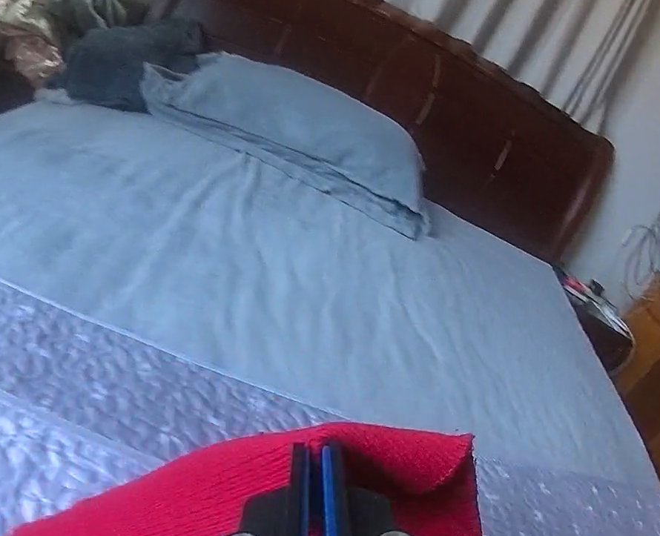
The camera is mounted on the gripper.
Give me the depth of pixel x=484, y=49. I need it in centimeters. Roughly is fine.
146 centimeters
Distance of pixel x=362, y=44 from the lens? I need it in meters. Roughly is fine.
1.43 meters
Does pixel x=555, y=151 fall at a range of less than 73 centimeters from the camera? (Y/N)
N
